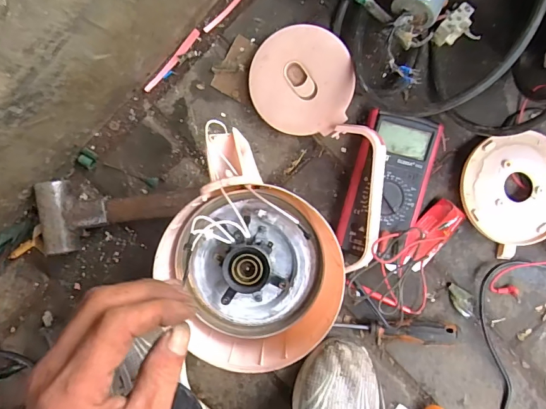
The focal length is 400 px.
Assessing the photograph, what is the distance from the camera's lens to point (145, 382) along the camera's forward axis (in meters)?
0.231

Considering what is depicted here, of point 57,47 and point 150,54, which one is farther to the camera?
point 150,54

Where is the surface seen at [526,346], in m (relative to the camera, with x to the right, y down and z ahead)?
(0.334, 0.188, 0.514)

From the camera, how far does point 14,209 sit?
0.516m

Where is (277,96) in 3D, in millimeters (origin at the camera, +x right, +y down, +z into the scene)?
(5, -133, 485)

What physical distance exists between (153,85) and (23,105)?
0.563ft

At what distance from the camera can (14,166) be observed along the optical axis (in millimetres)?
445

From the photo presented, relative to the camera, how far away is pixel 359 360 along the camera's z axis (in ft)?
1.603

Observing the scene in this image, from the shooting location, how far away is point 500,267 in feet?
1.633

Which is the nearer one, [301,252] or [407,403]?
[301,252]

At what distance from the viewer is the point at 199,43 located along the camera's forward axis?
1.675 ft

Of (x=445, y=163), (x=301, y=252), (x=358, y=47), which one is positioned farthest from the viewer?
(x=445, y=163)

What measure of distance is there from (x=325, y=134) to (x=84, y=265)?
36.2 cm

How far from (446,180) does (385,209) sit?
0.324ft

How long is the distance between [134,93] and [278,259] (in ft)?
1.051

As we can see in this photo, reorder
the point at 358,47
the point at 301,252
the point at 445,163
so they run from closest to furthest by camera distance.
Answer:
the point at 301,252 → the point at 358,47 → the point at 445,163

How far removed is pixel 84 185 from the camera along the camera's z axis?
528 mm

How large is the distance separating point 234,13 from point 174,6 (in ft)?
0.300

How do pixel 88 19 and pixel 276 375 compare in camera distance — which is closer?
pixel 88 19

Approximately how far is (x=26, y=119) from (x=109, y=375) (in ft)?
0.986

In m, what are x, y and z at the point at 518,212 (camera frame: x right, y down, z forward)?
(0.305, 0.010, 0.483)

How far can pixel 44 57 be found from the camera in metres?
0.353

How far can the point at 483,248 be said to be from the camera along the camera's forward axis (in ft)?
1.661
